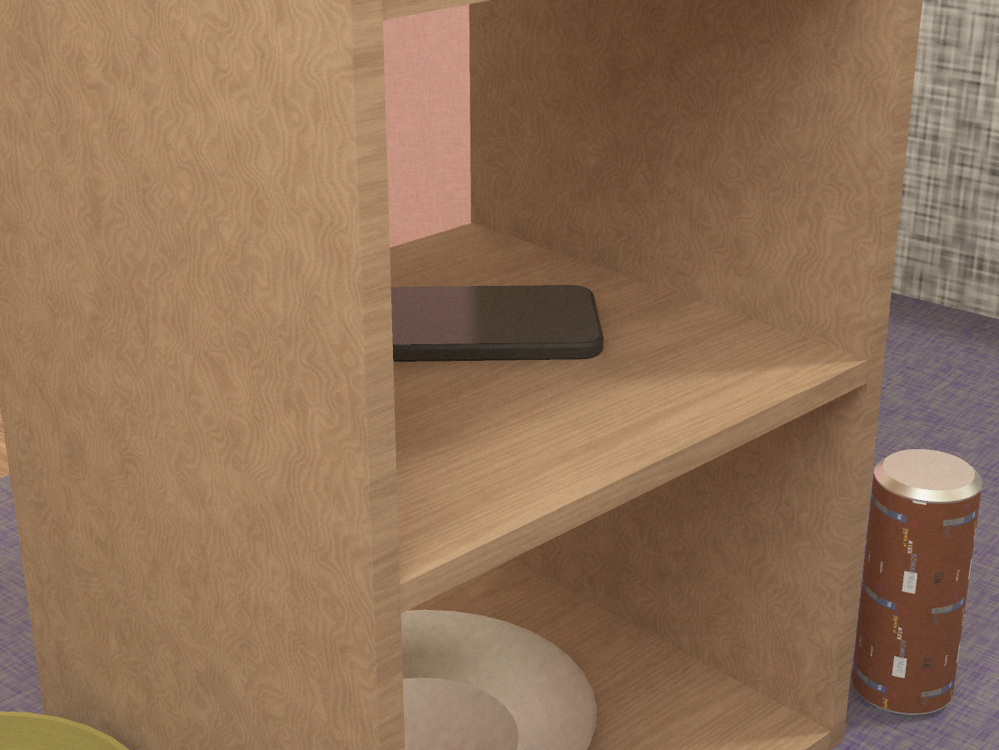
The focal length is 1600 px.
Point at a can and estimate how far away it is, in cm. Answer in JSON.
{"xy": [915, 581], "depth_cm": 80.1}
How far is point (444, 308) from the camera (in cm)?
75.9
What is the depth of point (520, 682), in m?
0.829
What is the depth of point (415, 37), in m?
2.999
